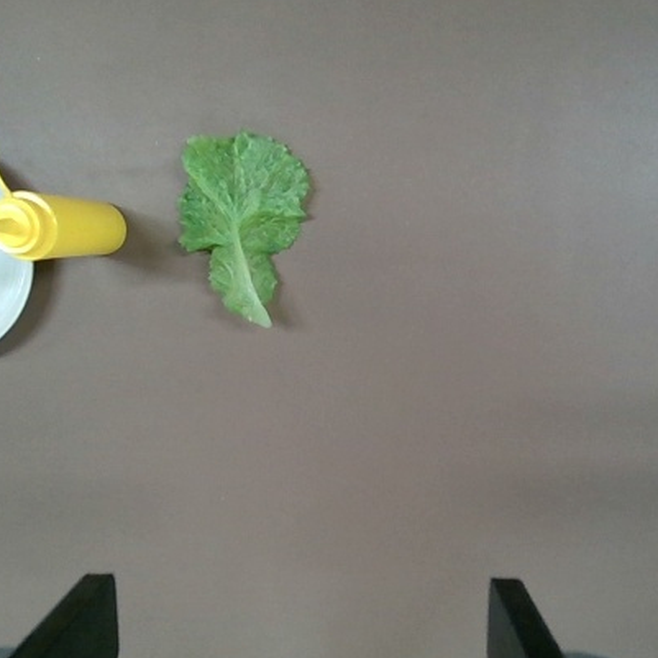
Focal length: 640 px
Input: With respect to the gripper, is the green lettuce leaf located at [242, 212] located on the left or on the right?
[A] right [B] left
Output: [B] left
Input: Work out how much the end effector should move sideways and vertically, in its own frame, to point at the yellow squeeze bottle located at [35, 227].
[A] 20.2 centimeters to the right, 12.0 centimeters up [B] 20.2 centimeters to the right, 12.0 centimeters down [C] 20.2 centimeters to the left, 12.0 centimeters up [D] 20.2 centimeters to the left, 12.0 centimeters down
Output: [C] 20.2 centimeters to the left, 12.0 centimeters up
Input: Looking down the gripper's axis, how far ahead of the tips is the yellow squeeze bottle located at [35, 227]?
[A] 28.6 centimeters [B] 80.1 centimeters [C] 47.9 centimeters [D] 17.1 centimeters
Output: [A] 28.6 centimeters
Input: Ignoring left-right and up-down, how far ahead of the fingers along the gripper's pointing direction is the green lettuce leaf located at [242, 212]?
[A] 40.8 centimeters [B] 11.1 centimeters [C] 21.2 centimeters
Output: [A] 40.8 centimeters
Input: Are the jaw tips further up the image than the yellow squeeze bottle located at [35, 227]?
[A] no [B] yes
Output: [A] no
